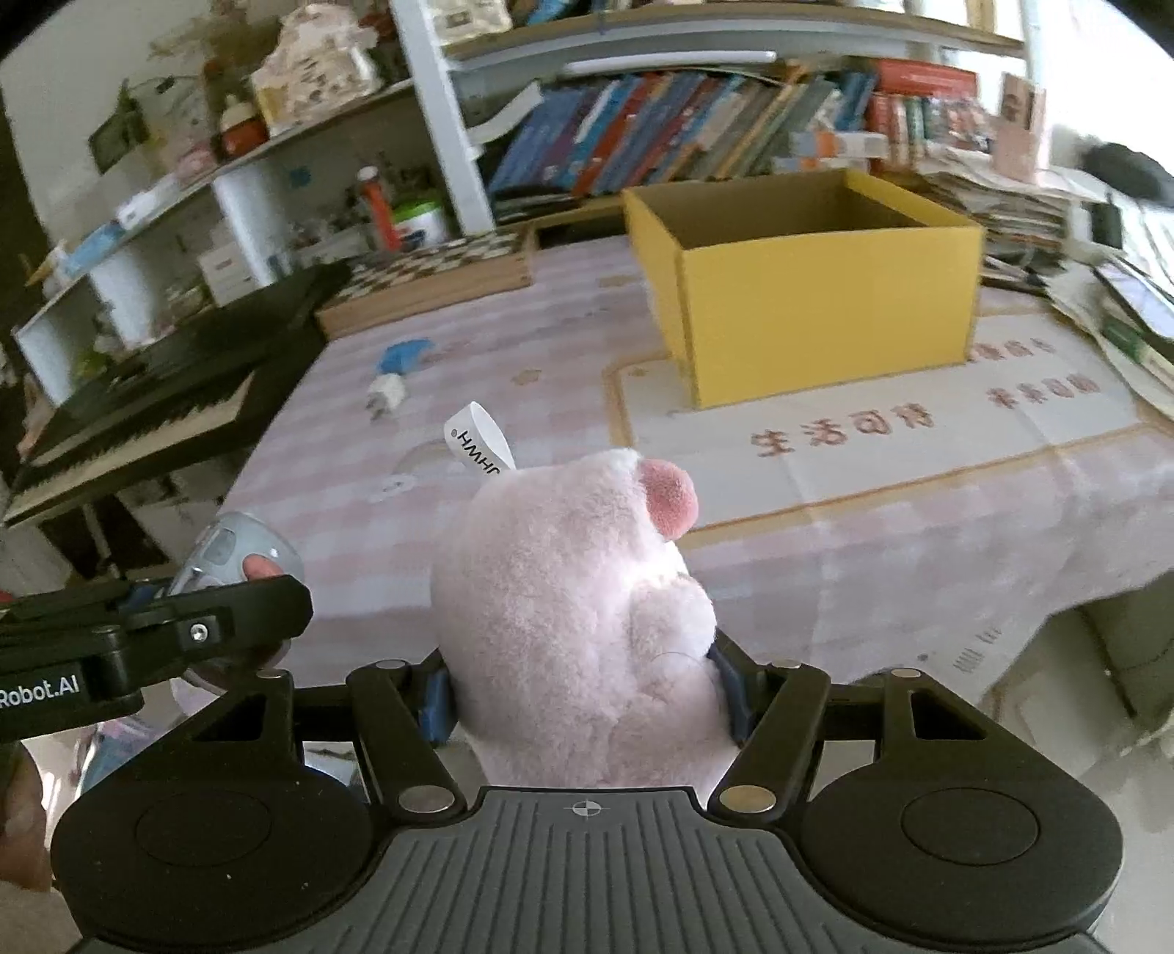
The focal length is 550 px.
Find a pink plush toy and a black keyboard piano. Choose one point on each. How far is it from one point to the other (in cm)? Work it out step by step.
Pink plush toy: at (572, 609), depth ≈ 9.7 cm
Black keyboard piano: at (147, 396), depth ≈ 66.3 cm
Gap in the image plane ≈ 74.6 cm
Depth gap = 66.3 - 9.7 = 56.6 cm
Straight-line distance = √(gap in the image plane² + depth gap²) = √(74.6² + 56.6²) = 93.6 cm
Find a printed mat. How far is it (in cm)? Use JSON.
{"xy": [880, 433], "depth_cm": 32.5}
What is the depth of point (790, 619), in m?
0.299
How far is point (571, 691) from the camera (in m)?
0.094
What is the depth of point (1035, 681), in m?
0.792
